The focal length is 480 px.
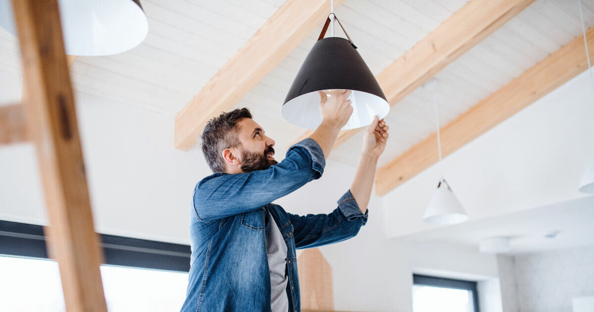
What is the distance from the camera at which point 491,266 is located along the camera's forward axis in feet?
16.9

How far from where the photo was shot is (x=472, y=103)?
12.5 ft

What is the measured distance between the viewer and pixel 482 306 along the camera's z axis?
17.1ft

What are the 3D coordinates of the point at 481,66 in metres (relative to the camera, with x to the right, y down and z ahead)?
(1.30, -0.63, 3.40)

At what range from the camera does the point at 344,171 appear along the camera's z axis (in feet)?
13.4

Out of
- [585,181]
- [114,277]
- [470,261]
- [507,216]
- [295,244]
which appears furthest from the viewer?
[470,261]

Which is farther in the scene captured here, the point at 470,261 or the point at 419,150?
the point at 470,261

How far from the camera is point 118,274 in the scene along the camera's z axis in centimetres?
290

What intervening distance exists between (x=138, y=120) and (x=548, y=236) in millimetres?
3757

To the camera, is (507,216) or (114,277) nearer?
(114,277)

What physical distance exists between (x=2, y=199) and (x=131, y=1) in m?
1.80

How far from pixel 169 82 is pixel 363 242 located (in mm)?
2103

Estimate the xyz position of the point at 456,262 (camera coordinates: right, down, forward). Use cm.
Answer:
(158, 106, 479)

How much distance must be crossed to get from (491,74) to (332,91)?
8.59 feet

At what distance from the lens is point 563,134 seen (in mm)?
3268

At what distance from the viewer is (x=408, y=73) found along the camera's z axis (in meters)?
3.10

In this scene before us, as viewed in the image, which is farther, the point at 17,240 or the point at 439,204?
the point at 439,204

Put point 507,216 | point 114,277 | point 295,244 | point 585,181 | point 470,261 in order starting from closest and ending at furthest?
1. point 295,244
2. point 585,181
3. point 114,277
4. point 507,216
5. point 470,261

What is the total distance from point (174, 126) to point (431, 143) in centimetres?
211

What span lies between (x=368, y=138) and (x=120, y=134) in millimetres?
1929

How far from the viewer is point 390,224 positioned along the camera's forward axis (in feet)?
13.9

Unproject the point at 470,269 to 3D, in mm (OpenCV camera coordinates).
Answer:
(1761, 1148, 4902)

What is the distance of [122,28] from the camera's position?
3.59ft
